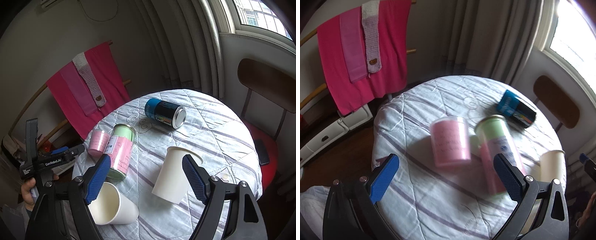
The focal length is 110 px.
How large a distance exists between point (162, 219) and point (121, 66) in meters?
1.385

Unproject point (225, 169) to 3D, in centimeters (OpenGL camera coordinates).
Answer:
(15.6, -8.3, -17.1)

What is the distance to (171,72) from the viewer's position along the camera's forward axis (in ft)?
3.453

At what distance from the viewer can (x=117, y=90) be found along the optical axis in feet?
3.434

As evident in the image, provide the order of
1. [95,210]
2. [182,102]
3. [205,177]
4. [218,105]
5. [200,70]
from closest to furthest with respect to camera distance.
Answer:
[205,177]
[95,210]
[218,105]
[182,102]
[200,70]

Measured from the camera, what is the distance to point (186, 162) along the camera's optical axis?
4.05 inches

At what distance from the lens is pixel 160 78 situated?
4.568ft

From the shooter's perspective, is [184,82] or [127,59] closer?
[184,82]

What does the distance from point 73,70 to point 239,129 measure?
1186 mm

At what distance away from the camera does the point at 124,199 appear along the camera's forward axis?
14.3 cm

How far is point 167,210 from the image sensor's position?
0.161 m

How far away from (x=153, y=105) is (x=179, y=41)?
778 millimetres

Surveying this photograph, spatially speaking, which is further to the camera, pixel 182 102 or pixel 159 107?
pixel 182 102

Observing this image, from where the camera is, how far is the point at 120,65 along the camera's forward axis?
3.850 feet

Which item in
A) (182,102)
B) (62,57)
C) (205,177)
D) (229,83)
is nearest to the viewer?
(205,177)

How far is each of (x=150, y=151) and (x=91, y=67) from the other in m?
0.973

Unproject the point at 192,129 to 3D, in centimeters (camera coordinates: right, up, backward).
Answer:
(12.0, -0.9, -27.7)

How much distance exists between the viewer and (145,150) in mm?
282

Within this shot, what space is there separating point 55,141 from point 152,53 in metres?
1.731

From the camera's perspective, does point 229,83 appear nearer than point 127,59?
Yes

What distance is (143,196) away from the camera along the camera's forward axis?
0.651 feet

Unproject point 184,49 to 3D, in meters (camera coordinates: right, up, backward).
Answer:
(0.314, 0.623, -0.730)

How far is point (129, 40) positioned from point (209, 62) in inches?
37.91
